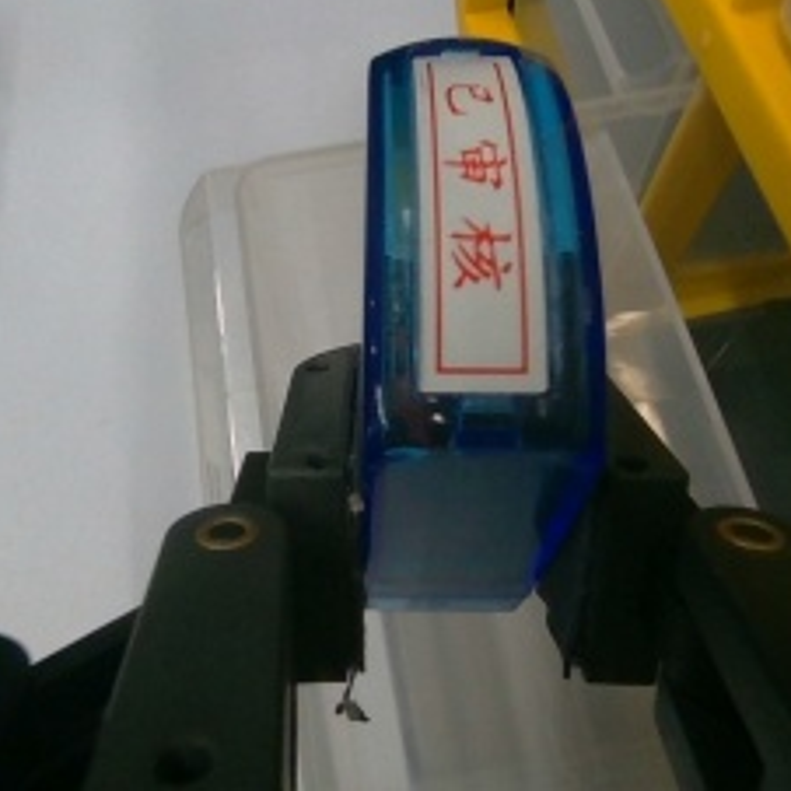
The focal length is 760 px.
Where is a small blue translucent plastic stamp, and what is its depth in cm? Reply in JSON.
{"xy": [484, 323], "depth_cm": 7.1}
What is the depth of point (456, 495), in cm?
7.5
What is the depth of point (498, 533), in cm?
8.2
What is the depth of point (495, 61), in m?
0.082
